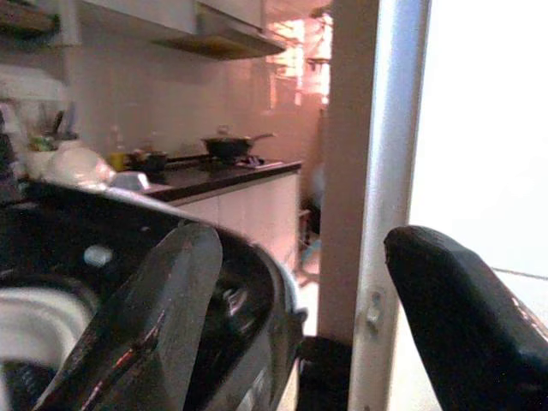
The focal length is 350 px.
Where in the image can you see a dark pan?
(227, 146)

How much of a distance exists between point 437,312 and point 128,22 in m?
1.34

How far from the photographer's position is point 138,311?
0.207ft

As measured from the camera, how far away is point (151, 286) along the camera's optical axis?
6.8 cm

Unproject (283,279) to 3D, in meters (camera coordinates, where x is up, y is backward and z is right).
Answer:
(-0.068, -0.324, 0.007)

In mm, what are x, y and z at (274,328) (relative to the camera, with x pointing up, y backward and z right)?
(-98, -280, -2)

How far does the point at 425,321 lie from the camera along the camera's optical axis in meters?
0.08

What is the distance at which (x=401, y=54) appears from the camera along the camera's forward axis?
0.31 metres

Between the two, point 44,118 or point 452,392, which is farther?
point 44,118

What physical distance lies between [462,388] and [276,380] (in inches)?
9.29

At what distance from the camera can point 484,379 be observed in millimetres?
62

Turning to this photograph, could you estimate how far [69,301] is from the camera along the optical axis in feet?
1.49

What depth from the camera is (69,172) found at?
105.9 centimetres

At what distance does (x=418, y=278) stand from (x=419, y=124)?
0.893ft

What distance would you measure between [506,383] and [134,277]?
0.232ft

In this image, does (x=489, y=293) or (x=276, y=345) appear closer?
(x=489, y=293)

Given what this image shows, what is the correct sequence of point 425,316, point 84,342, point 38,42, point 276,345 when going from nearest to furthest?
point 84,342, point 425,316, point 276,345, point 38,42

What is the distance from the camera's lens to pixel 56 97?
107.5 centimetres
